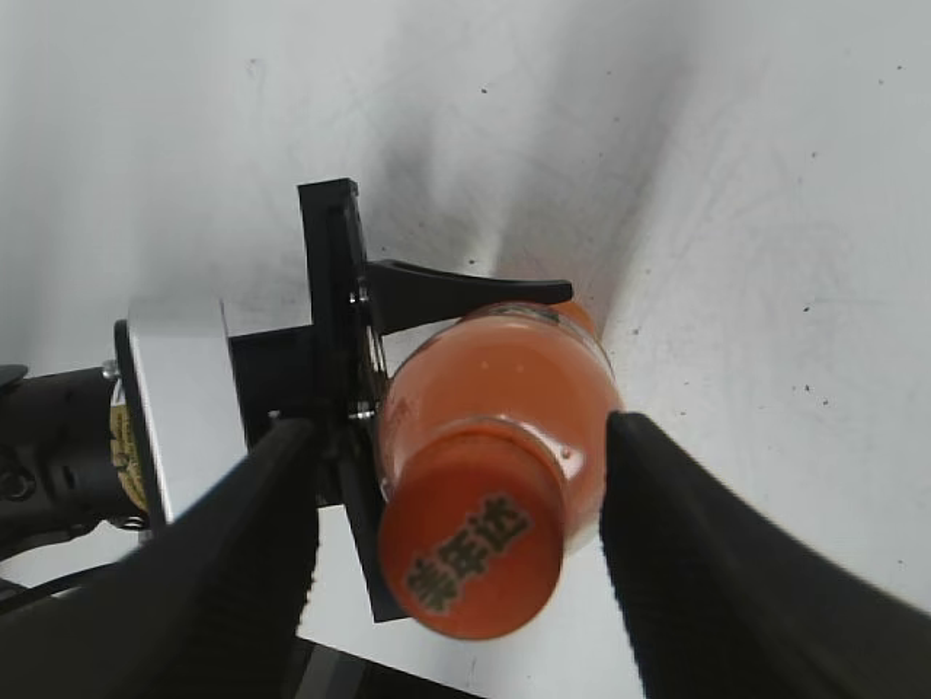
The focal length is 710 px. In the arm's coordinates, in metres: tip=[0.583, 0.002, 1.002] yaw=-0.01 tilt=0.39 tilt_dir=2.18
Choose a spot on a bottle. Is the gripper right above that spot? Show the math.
Bottle: pixel (496, 411)
Spot straight below the gripper: (461, 473)
Gap right in the image ≈ 0.003 m
Gap up in the image ≈ 0.005 m
Image right, in the arm's axes = (cos(yaw), sin(yaw)) = (cos(-0.01), sin(-0.01)) = (1.000, -0.010)
Image up, in the arm's axes = (-sin(yaw), cos(yaw)) = (0.010, 1.000)
Move = gap right × image right + gap up × image up = 0.003 × (1.000, -0.010) + 0.005 × (0.010, 1.000) = (0.003, 0.005) m
Target = tip + move = (0.583, 0.002) + (0.003, 0.005) = (0.586, 0.007) m
Length of the move = √(0.003² + 0.005²) = 0.006 m
Lined up (within 0.02 m)? 0.006 < 0.02, so yes
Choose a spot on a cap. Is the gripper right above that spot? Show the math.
Cap: pixel (473, 535)
Spot straight below the gripper: (461, 473)
Gap right in the image ≈ 0.005 m
Gap up in the image ≈ -0.005 m
Image right, in the arm's axes = (cos(yaw), sin(yaw)) = (cos(-0.01), sin(-0.01)) = (1.000, -0.010)
Image up, in the arm's axes = (-sin(yaw), cos(yaw)) = (0.010, 1.000)
Move = gap right × image right + gap up × image up = 0.005 × (1.000, -0.010) + (-0.005) × (0.010, 1.000) = (0.005, -0.005) m
Target = tip + move = (0.583, 0.002) + (0.005, -0.005) = (0.588, -0.003) m
Length of the move = √(0.005² + (-0.005)²) = 0.007 m
Lined up (within 0.02 m)? 0.007 < 0.02, so yes
